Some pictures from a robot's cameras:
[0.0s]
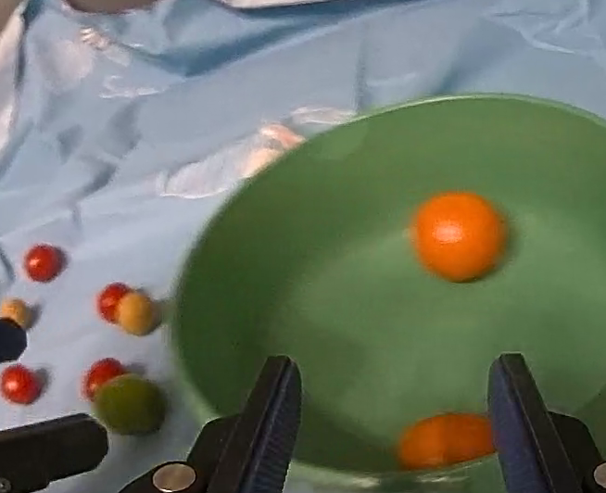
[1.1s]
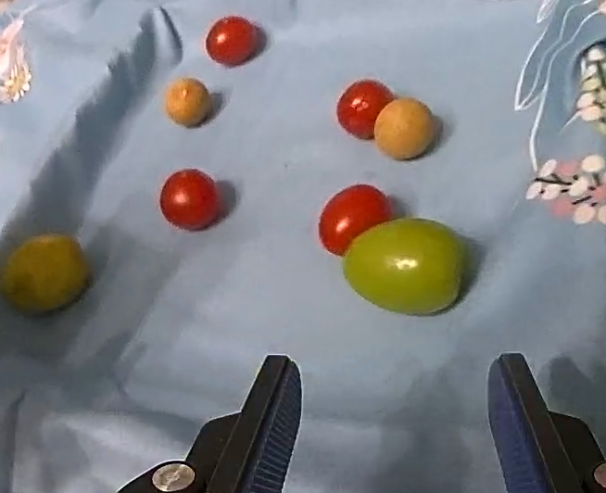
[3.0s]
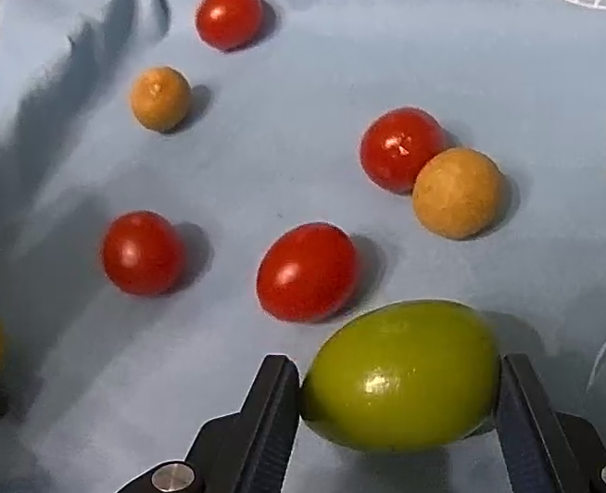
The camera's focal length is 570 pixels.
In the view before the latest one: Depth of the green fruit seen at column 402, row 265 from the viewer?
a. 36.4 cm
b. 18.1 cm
b
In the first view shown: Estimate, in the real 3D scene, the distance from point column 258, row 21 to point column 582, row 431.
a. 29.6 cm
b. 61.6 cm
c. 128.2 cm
b
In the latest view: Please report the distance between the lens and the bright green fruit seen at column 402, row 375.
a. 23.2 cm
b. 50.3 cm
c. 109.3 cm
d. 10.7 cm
d
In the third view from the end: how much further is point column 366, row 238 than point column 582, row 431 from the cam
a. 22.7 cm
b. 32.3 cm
a
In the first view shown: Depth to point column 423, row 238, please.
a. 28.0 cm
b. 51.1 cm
a
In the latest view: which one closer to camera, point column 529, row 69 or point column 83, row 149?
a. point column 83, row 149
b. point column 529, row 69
b
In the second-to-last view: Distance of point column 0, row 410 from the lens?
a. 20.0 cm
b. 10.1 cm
a
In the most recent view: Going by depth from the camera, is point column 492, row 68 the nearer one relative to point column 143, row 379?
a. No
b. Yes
a
